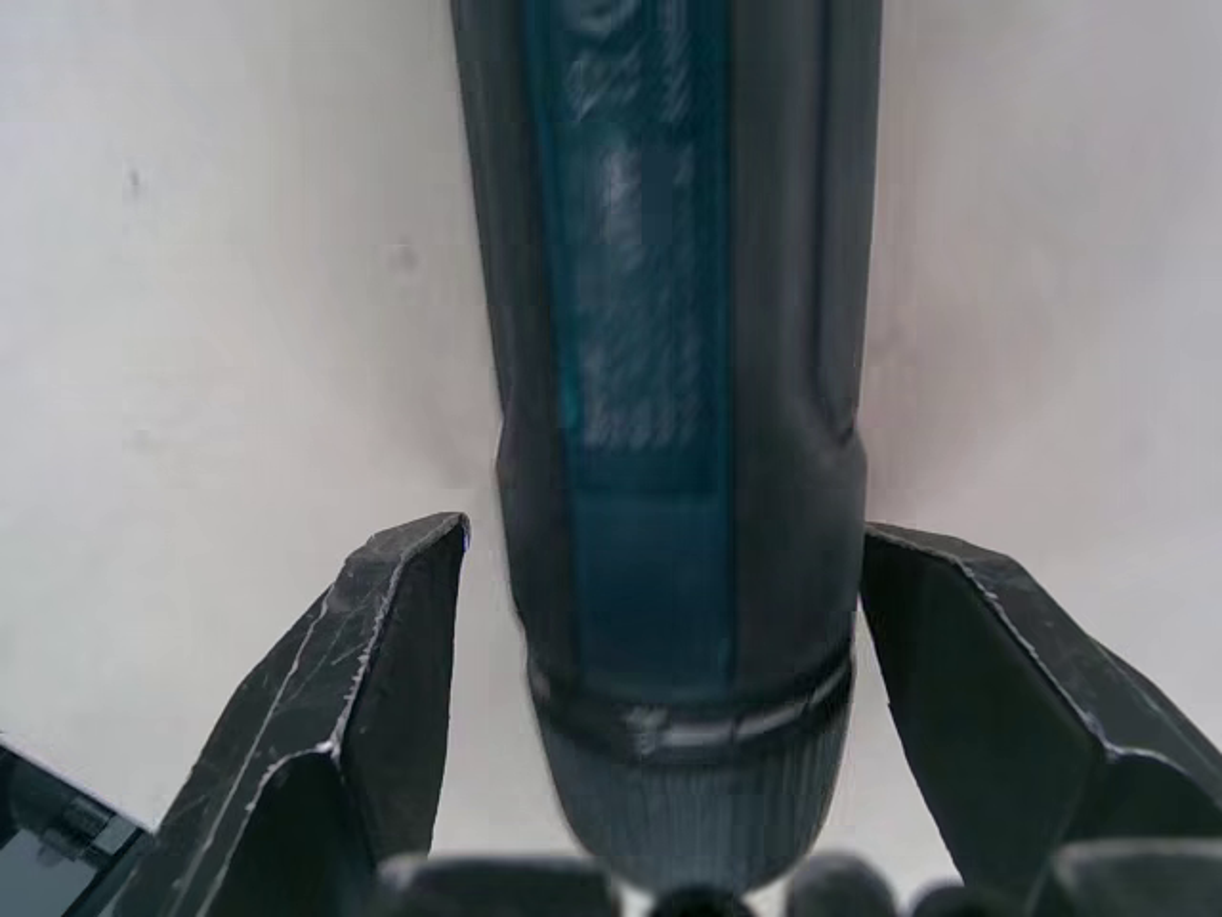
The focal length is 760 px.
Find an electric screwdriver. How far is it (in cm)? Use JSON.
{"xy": [673, 151], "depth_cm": 6.0}
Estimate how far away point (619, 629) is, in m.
0.073
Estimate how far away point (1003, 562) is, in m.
0.078
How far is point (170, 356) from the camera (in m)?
0.100
